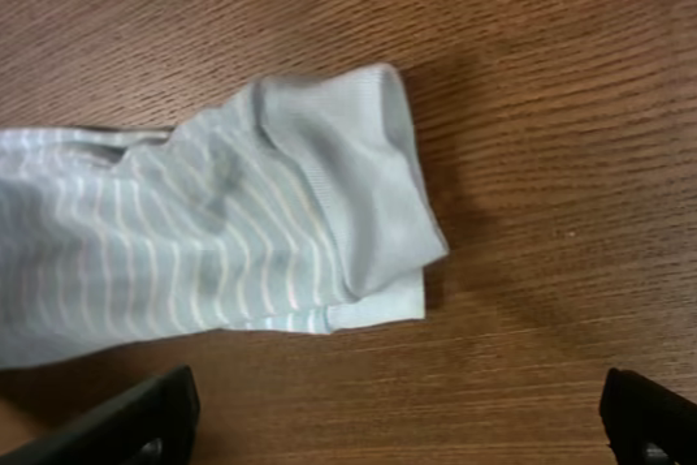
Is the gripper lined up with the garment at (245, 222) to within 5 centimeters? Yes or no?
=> No
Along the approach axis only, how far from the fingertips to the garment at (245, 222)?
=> 7.5 centimeters
